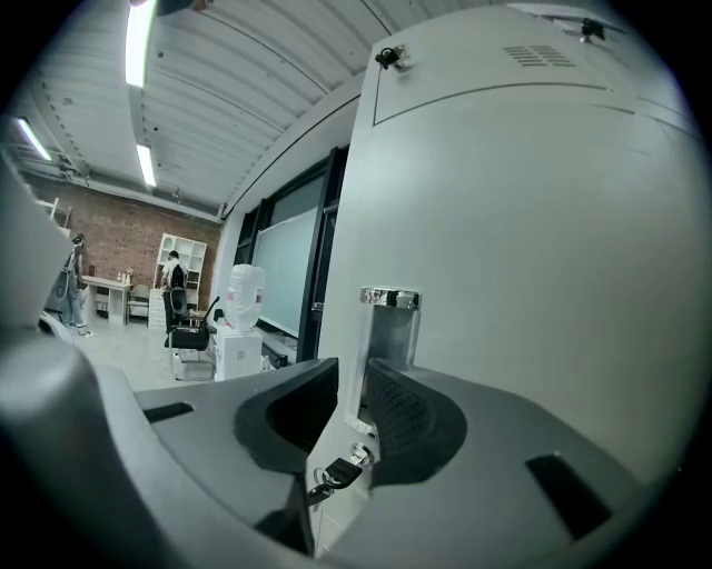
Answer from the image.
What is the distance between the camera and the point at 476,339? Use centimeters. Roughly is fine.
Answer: 7
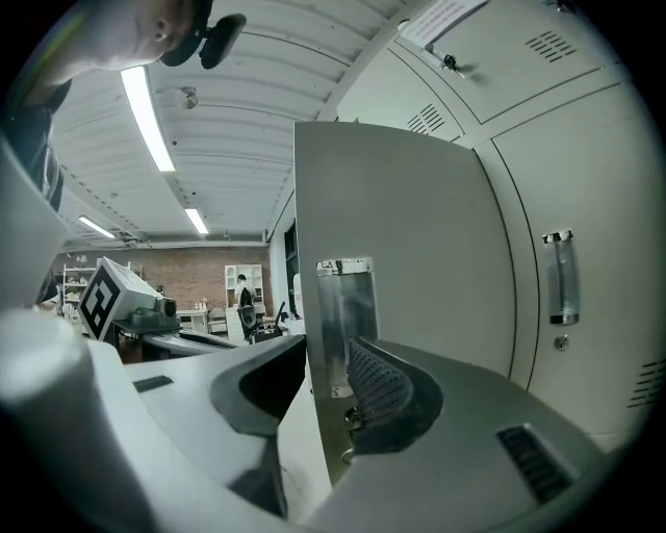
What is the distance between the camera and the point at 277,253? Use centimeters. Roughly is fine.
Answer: 389
